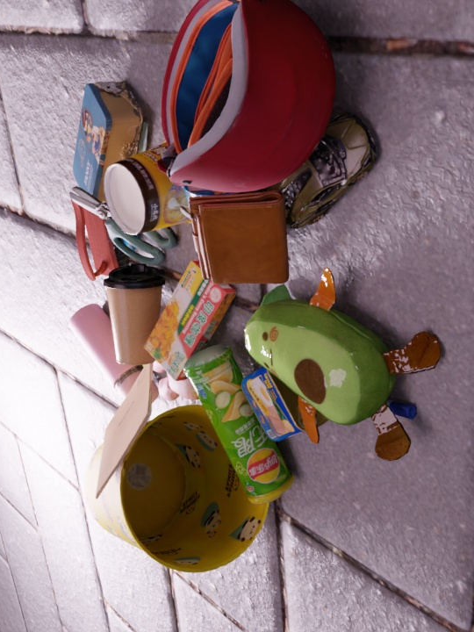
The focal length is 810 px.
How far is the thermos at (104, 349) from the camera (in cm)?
137.9
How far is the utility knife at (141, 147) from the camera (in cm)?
116.5
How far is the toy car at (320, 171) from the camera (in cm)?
85.2
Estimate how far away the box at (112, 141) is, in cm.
114.4
